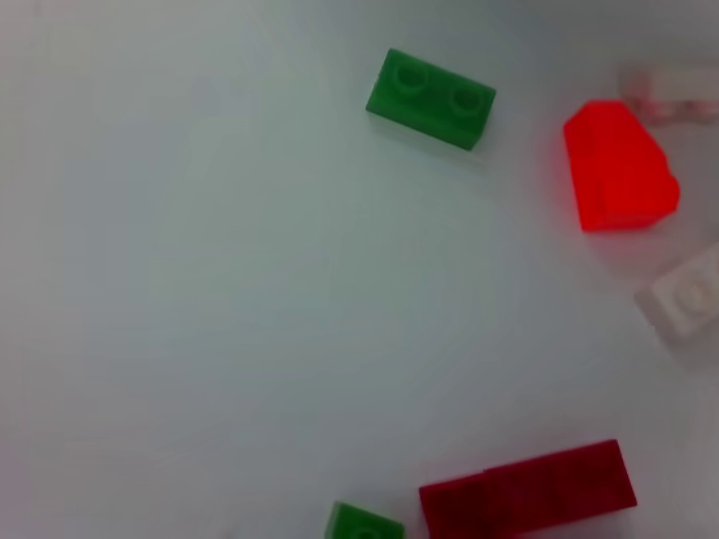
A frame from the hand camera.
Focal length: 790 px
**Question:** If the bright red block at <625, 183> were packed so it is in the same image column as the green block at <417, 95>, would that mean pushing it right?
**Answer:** No.

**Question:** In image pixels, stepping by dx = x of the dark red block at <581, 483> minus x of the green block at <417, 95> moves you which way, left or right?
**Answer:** Right.

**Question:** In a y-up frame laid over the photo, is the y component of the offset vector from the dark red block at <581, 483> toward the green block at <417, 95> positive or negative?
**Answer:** Positive.

